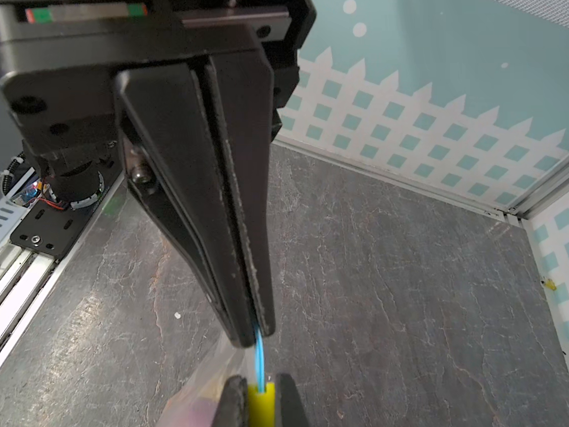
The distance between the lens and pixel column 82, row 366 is 14.2 inches.
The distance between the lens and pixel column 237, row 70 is 4.0 inches.
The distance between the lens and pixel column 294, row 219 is 21.6 inches.
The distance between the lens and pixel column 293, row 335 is 17.4 inches.
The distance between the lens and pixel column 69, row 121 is 4.1 inches.
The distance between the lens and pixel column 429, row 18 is 20.5 inches.
